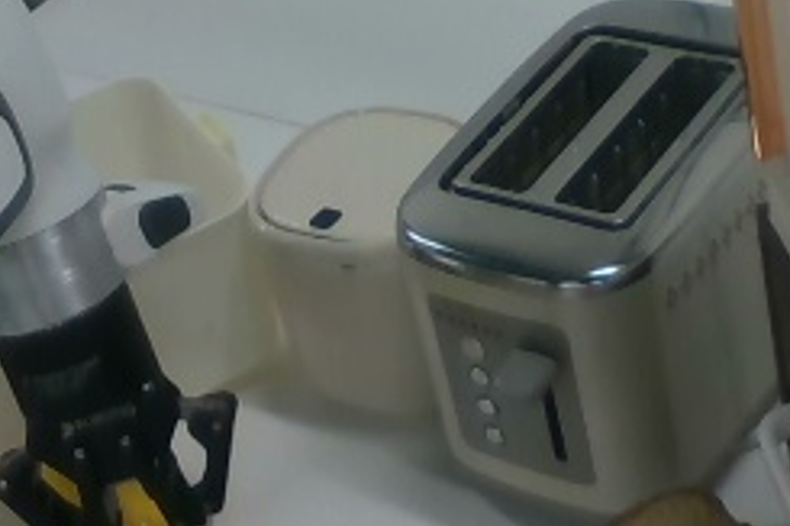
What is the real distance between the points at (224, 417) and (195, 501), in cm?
5.4
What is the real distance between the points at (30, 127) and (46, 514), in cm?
22.2
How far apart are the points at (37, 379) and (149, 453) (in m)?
0.077
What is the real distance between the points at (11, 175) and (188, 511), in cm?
23.0
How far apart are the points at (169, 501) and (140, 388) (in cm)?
7.0
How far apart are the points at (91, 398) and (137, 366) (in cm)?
2.9
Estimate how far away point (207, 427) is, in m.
0.997
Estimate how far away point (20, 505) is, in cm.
101.9
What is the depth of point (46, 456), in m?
1.010
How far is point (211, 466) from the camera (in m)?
1.004
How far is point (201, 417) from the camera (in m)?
1.004
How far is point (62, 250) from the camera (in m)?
0.943
